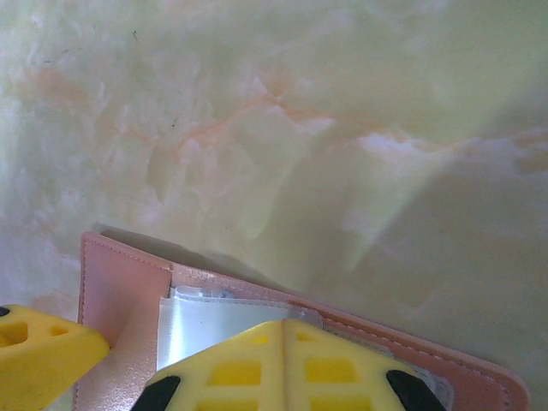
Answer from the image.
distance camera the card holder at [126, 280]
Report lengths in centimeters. about 13.3cm
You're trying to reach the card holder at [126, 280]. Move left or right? left
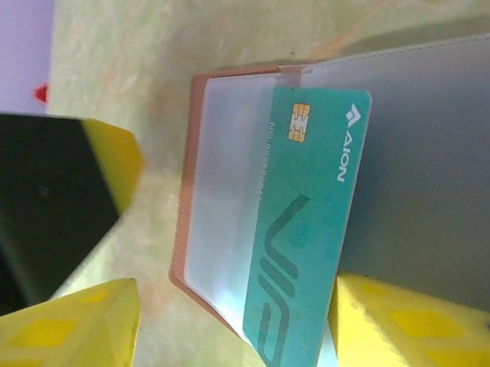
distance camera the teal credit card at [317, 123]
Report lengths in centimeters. about 9.2cm
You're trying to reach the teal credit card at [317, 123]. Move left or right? right
